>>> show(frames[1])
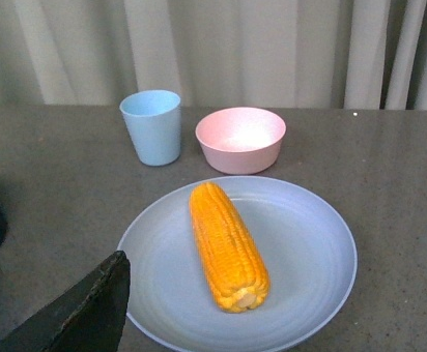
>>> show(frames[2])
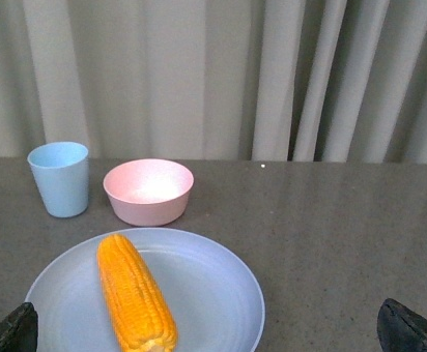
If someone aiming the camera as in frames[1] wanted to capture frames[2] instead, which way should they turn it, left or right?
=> right
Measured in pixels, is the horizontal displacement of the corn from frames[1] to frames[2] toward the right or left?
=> left
